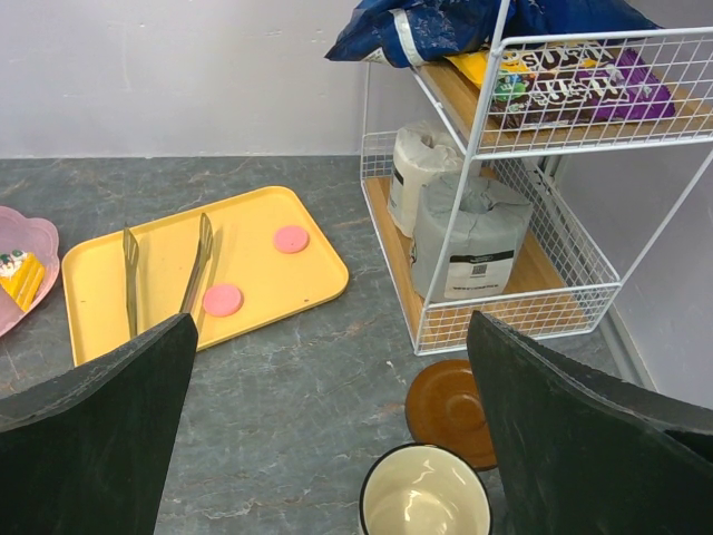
(1) If the gripper and the packet @ (579, 89) were listed in the camera's left-to-right order, would the packet @ (579, 89) come first?
Solution: No.
(2) To carry the pale mug @ (423, 502) over to the packet @ (579, 89), should the arm head toward the right side of the frame?
Solution: Yes.
